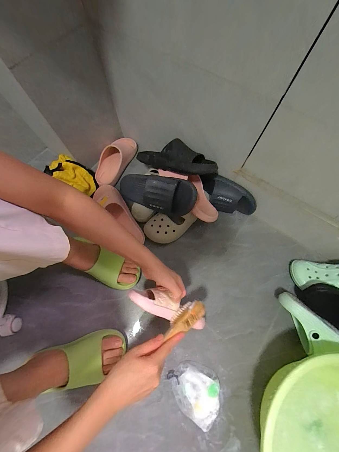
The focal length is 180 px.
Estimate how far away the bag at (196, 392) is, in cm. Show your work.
Edges: (182, 362), (209, 430)
Actual size across the line of sight ≈ 18.4 cm
Size in the image = √((209 - 182)² + (430 - 362)²) = 73 px
Distance = focal length · actual size / size in the image = 180 · 18.4 / 73 = 45.4 cm
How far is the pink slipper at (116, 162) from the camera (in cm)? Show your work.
Edges: (131, 138), (98, 185)
Actual size across the line of sight ≈ 21.6 cm
Size in the image = √((131 - 98)² + (185 - 138)²) = 57 px
Distance = focal length · actual size / size in the image = 180 · 21.6 / 57 = 68.2 cm
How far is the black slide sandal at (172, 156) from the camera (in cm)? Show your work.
Edges: (138, 152), (218, 168)
Actual size across the line of sight ≈ 24.3 cm
Size in the image = √((218 - 138)² + (168 - 152)²) = 82 px
Distance = focal length · actual size / size in the image = 180 · 24.3 / 82 = 53.3 cm
